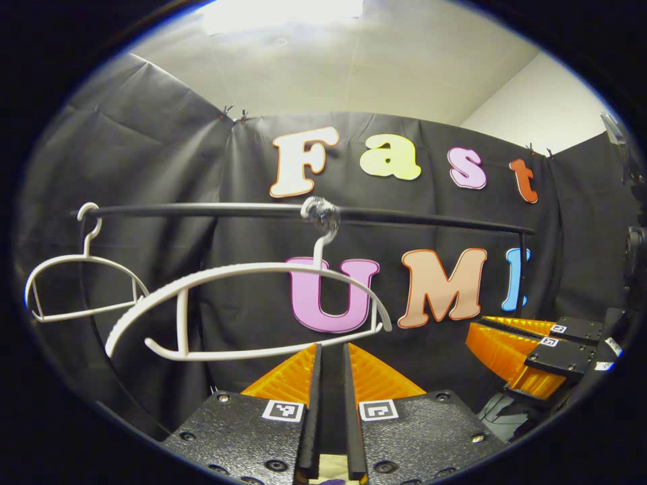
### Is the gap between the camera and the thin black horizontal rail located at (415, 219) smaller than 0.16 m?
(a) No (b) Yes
(a)

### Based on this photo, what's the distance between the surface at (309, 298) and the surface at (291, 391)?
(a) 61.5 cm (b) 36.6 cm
(a)

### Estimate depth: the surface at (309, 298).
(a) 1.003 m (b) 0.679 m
(b)

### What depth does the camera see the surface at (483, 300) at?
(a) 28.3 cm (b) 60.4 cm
(b)

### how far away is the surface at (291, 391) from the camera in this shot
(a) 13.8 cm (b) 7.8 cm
(b)

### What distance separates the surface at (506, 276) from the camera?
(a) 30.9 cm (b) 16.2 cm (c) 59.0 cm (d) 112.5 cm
(c)

